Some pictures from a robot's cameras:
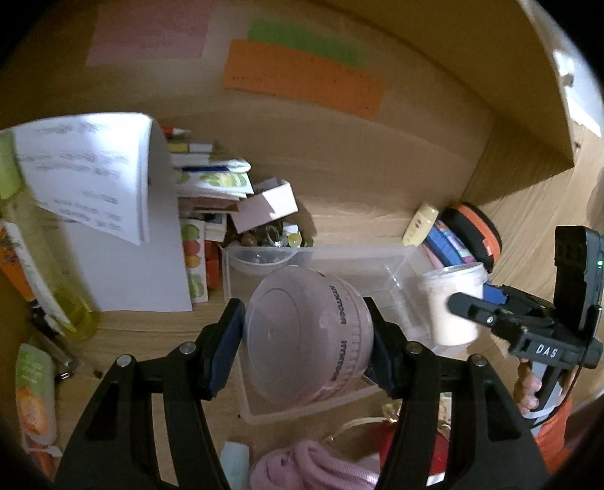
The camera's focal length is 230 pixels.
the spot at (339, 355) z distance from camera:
6.9 centimetres.
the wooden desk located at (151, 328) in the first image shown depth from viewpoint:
19.9 centimetres.
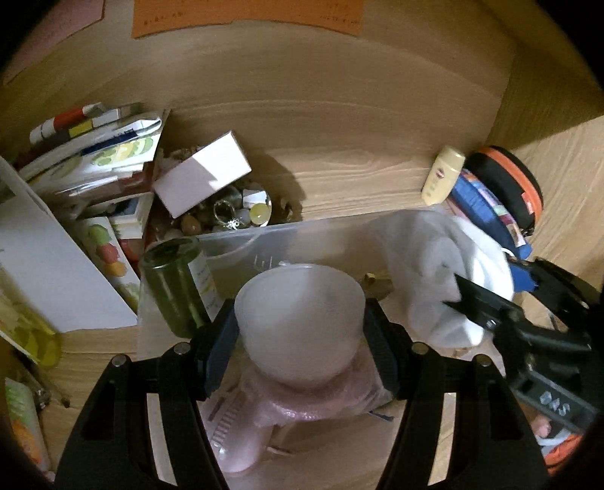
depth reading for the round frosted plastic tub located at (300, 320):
9.9 centimetres.
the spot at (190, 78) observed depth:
14.4 centimetres.
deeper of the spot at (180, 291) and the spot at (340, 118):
The spot at (340, 118).
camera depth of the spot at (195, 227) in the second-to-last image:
19.0 centimetres.
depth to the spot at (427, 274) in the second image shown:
10.7 centimetres.
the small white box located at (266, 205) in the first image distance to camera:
24.3 centimetres.
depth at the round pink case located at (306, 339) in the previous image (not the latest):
7.3 centimetres.
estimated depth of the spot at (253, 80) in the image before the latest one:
20.8 centimetres.
